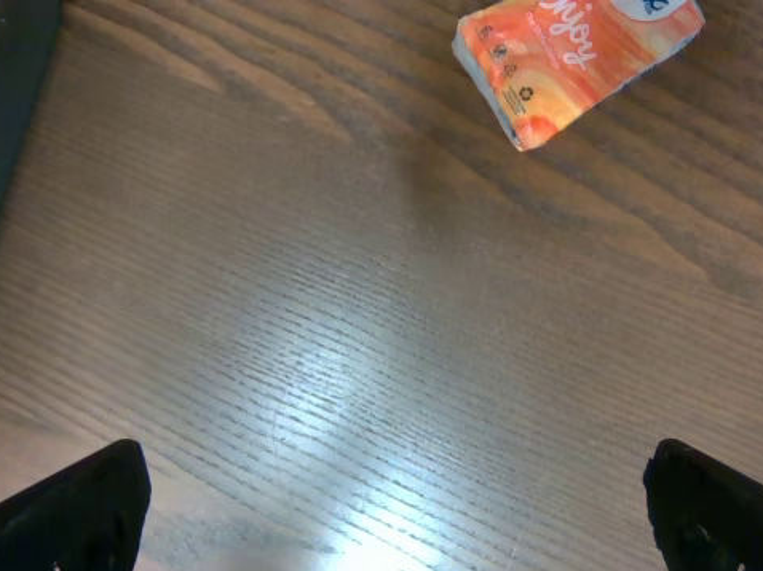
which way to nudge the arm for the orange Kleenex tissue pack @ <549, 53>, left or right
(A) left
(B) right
B

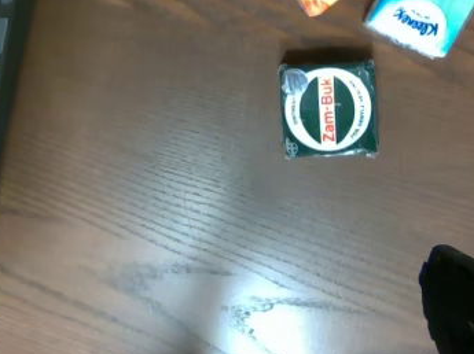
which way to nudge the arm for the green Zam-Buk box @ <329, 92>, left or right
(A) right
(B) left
A

